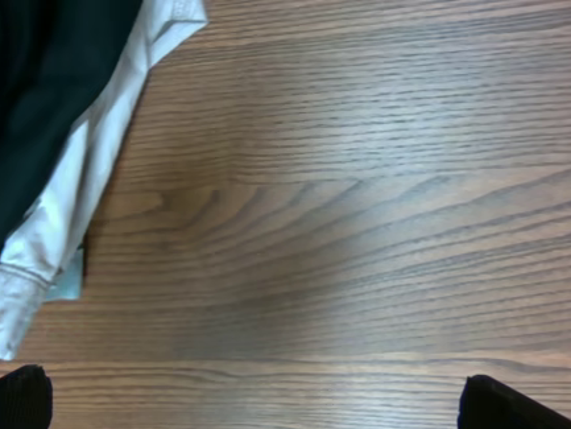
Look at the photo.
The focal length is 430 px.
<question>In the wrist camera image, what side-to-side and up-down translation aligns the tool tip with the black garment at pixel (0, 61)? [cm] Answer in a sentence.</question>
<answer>The lateral and vertical move bringing the gripper in line with the black garment at pixel (0, 61) is 10.4 cm to the left and 6.1 cm up.</answer>
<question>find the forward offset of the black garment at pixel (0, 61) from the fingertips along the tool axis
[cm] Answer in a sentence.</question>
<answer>Projected onto the approach axis, the distance from the fingertips to the black garment at pixel (0, 61) comes to 11.5 cm.</answer>
